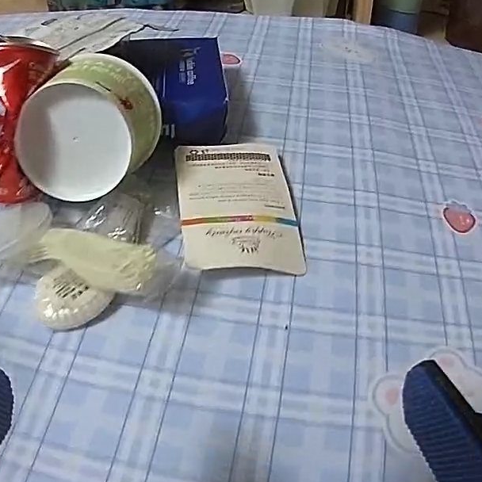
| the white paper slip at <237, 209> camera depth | 28.7cm |
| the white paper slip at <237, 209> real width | 6.9cm |
